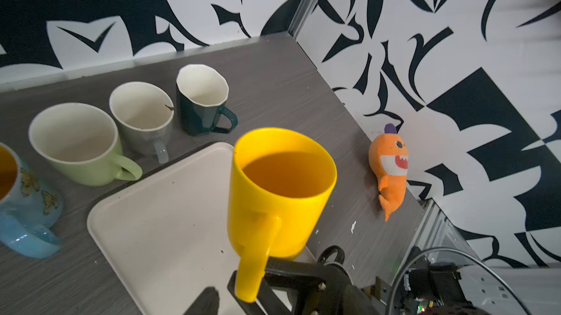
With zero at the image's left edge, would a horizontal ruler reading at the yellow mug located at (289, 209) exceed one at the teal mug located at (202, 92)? Yes
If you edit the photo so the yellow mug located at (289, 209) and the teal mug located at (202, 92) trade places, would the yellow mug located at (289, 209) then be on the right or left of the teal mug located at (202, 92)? Left
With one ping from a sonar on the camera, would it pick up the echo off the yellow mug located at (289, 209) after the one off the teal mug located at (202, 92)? No
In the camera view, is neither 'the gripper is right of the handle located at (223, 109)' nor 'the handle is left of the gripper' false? Yes
